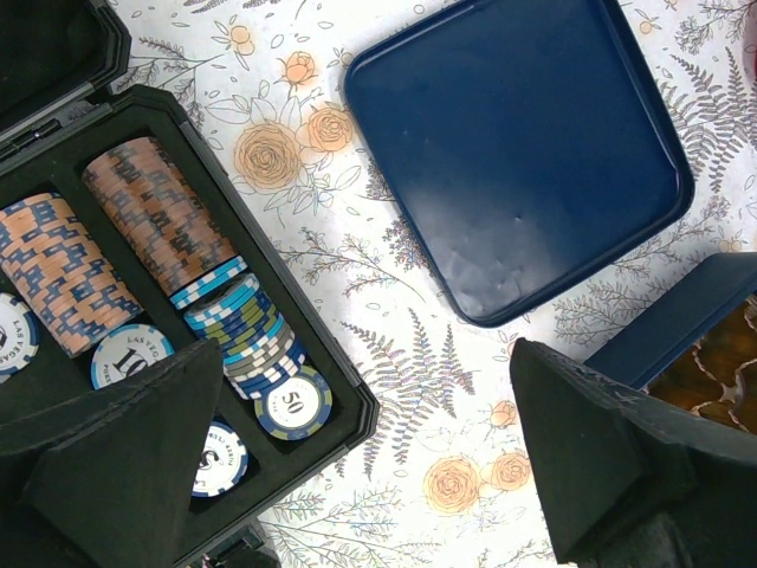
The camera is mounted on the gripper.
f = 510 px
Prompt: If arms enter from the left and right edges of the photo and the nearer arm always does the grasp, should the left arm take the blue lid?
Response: No

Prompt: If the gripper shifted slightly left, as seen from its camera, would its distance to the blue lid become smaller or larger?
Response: Larger

